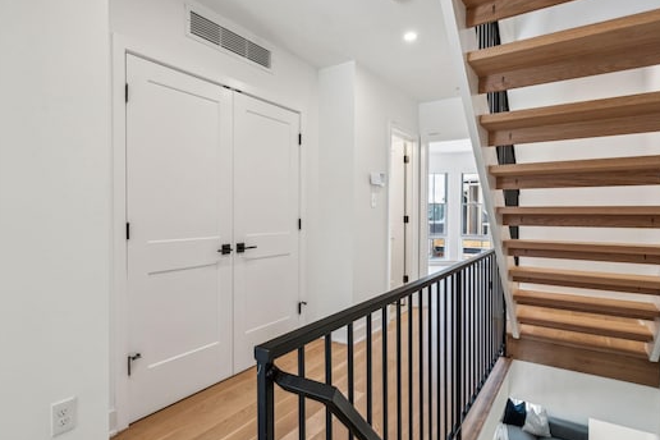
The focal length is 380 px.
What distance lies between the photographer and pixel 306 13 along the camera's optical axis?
2.65 meters

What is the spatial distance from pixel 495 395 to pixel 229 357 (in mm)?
1935

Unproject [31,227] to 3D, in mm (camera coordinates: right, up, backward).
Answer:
(-1104, -26, -1403)

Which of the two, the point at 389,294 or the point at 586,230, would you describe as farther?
the point at 586,230

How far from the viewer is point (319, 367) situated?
2.89 meters

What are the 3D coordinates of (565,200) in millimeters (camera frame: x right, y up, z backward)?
(2203, 184, -3566)

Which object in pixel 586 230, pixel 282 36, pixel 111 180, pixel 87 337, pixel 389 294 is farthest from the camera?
pixel 586 230

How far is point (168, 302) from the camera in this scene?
2.32 metres

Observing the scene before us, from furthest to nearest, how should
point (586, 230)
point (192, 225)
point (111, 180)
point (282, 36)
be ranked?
point (586, 230) → point (282, 36) → point (192, 225) → point (111, 180)

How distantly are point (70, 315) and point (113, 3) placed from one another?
164cm

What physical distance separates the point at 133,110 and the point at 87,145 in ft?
2.12

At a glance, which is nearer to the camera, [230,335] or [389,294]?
[389,294]

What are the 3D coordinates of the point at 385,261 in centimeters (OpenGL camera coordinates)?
(58, -44, -398)

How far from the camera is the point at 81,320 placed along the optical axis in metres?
1.55

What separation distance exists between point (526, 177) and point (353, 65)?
1909 mm

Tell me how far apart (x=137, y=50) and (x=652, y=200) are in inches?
152

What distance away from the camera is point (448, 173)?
9.06 metres

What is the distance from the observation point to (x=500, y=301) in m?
3.22

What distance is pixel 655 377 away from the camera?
2.78m

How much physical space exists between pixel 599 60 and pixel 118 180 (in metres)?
2.34

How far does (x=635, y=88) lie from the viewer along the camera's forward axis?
3.19m

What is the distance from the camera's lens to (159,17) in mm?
2275

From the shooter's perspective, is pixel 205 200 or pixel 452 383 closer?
pixel 452 383
